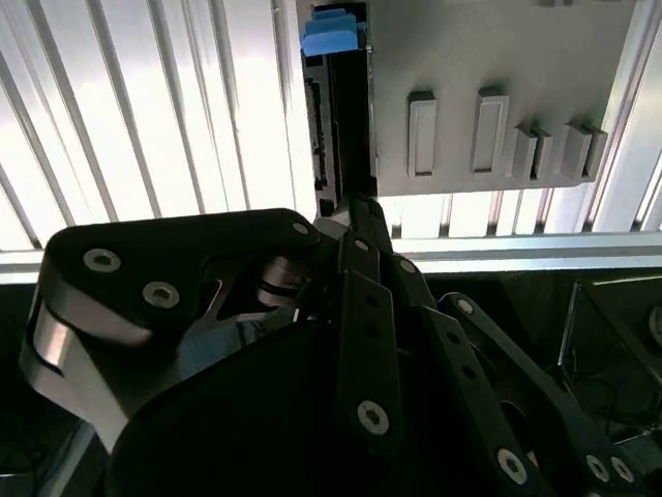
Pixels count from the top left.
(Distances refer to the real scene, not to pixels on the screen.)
* **direct distance point (236,195)–point (323,136):** 20cm
* **point (236,195) depth estimate:** 33cm
* **closer to viewer point (562,363) vs point (593,56):** Point (593,56)
* **point (601,364) z-depth:** 136cm
* **range to point (97,133):** 31cm
